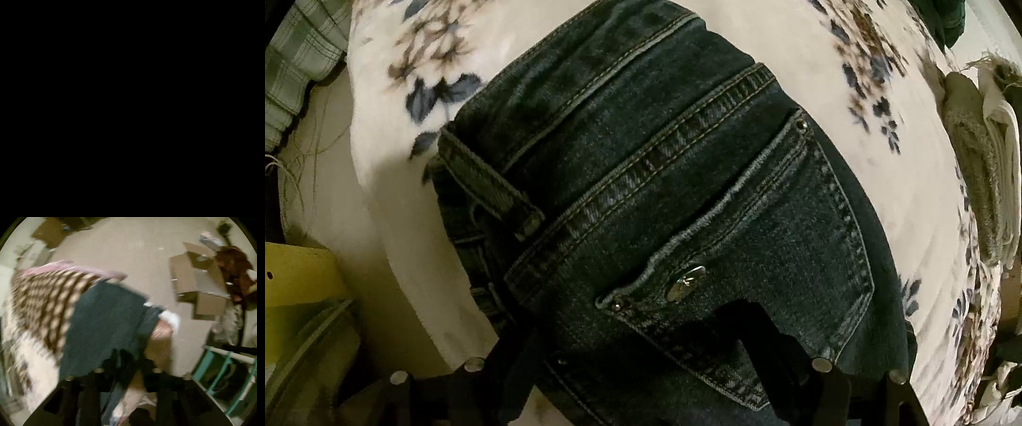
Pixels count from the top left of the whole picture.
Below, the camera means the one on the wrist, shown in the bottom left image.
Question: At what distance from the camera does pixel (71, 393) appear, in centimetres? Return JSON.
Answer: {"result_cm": 4.3}

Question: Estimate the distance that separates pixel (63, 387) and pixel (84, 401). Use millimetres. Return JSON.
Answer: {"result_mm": 23}

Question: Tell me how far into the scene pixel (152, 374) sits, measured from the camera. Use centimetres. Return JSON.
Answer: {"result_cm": 6.5}

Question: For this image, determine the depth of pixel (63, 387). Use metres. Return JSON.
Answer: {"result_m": 0.047}

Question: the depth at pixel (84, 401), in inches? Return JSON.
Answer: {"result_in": 1.5}

